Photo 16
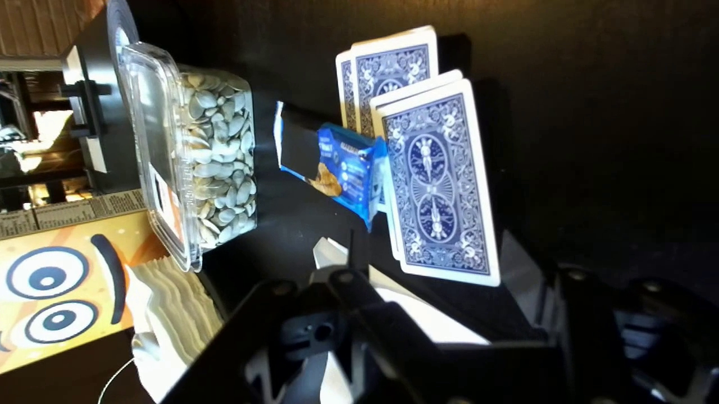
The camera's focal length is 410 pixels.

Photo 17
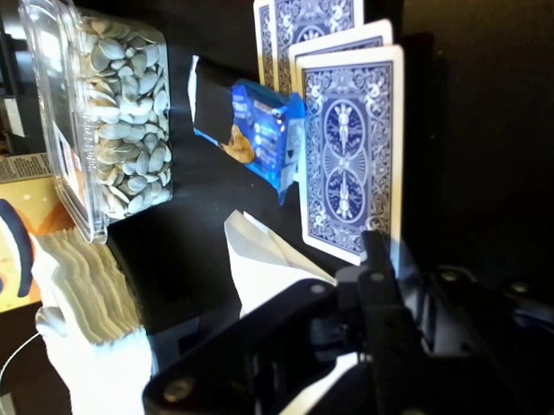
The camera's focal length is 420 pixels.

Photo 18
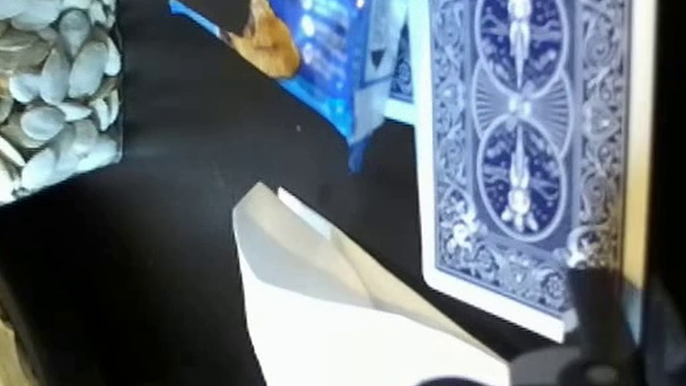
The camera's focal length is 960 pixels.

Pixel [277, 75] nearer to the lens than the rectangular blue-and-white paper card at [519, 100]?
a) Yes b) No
b
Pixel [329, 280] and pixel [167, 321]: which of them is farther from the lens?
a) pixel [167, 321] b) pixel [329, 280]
a
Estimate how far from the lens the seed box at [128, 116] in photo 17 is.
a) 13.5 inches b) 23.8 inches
a
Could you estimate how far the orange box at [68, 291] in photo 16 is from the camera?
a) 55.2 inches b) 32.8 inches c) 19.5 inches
c
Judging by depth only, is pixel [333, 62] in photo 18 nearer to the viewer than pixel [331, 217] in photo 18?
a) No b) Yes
b
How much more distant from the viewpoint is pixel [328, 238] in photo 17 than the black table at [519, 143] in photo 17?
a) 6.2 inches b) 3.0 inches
b
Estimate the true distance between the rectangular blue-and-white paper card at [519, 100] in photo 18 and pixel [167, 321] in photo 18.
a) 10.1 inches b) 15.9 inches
a
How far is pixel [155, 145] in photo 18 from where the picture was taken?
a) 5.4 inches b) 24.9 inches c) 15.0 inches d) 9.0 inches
c
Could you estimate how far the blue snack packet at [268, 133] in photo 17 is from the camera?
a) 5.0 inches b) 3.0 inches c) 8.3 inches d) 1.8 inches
c
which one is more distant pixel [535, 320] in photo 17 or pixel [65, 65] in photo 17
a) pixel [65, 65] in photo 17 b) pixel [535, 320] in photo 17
a
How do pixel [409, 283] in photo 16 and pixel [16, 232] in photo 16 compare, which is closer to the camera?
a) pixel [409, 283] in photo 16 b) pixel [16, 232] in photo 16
a
